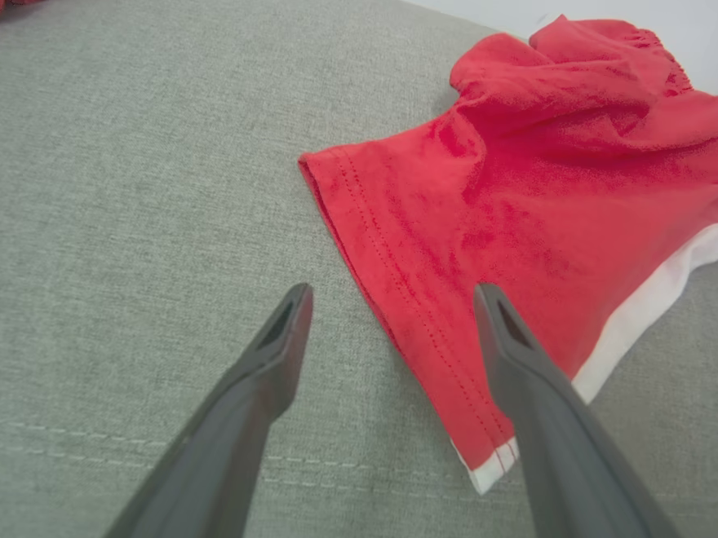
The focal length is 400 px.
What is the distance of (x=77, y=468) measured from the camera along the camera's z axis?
0.124 meters

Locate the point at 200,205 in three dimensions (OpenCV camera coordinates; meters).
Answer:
(-0.066, -0.027, 0.172)

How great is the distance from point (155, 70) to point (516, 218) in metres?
0.202

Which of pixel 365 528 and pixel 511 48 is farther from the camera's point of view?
pixel 511 48

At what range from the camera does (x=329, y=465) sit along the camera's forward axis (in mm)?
133

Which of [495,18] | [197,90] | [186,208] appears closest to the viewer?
[186,208]

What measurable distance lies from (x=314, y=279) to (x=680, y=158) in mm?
246

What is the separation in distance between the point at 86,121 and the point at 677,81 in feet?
1.206

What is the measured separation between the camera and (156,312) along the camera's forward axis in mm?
148

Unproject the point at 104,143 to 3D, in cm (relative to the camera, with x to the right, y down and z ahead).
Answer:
(-11.1, -5.5, 18.1)

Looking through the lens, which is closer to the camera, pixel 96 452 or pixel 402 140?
pixel 96 452

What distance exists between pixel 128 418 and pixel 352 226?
0.109 metres

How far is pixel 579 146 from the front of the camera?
0.216 metres

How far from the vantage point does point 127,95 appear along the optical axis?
20.0 centimetres

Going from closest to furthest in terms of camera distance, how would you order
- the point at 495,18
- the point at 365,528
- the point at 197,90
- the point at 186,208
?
the point at 365,528
the point at 186,208
the point at 197,90
the point at 495,18

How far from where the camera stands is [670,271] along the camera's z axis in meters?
0.191

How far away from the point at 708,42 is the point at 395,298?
751 mm

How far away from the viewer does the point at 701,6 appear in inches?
20.78

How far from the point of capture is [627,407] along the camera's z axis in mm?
157

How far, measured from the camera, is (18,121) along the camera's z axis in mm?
180

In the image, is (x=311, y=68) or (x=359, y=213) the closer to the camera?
(x=359, y=213)

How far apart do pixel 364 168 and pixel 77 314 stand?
0.417 ft

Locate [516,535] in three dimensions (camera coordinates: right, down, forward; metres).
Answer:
(0.056, 0.096, 0.132)
